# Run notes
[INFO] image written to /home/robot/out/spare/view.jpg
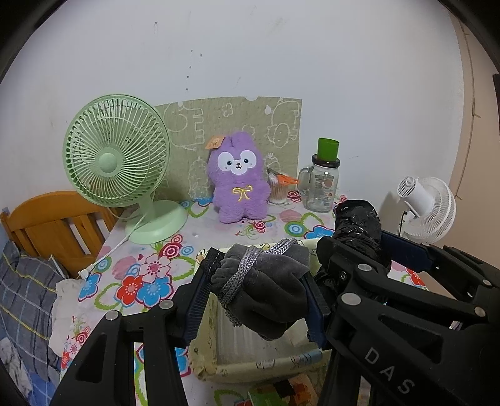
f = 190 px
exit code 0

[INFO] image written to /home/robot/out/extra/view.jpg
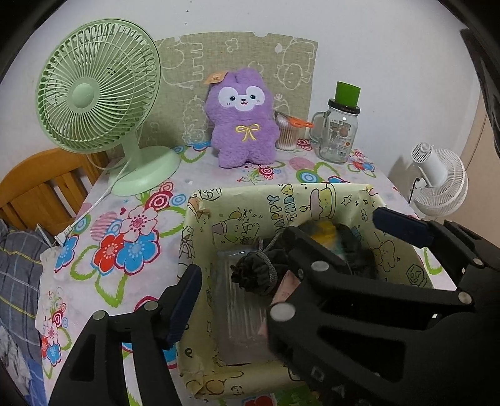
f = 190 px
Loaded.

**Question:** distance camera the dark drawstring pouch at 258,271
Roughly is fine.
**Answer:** 161mm

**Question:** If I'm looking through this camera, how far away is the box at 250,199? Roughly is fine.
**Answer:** 176mm

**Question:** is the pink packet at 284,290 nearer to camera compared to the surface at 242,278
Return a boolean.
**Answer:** true

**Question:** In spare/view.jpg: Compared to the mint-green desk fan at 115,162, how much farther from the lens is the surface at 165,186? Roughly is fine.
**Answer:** 278mm

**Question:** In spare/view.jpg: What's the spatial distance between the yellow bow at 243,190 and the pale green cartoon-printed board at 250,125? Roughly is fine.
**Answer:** 190mm

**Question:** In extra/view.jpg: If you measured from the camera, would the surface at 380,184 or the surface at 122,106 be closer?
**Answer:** the surface at 122,106

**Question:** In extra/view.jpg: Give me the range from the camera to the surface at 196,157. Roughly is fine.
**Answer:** 404mm

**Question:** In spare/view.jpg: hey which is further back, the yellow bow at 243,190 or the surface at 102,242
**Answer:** the surface at 102,242

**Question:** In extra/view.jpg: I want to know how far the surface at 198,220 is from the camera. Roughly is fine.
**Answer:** 159mm

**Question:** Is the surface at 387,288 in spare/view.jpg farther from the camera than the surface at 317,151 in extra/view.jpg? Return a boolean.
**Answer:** false

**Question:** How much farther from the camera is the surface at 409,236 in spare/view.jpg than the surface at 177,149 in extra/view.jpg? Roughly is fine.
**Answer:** 151mm

